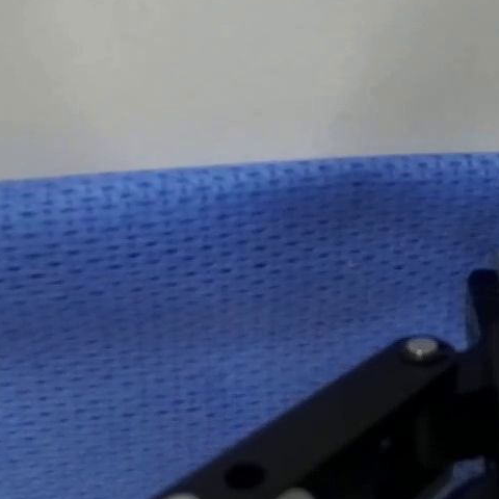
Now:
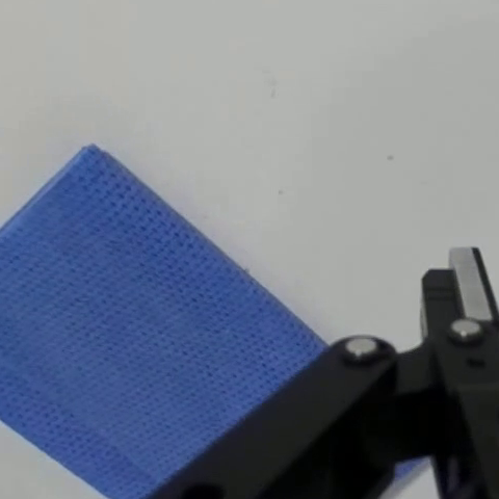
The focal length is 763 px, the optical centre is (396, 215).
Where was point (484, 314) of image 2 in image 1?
on the gripper
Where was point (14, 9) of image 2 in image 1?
out of view
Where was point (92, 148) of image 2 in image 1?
out of view
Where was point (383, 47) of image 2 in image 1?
out of view
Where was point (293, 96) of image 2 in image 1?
out of view
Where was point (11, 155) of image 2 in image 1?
out of view
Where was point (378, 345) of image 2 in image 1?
on the gripper
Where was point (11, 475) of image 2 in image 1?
out of view
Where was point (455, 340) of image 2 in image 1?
on the gripper
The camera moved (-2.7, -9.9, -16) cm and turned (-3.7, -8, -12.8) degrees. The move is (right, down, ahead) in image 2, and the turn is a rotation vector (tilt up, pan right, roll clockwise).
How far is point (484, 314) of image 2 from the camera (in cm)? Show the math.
In image 1: it moves with the camera, so can't triangulate
Estimated depth: about 13.8 cm
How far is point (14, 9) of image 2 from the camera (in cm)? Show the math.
In image 1: out of view, so can't triangulate
Estimated depth: about 25.7 cm
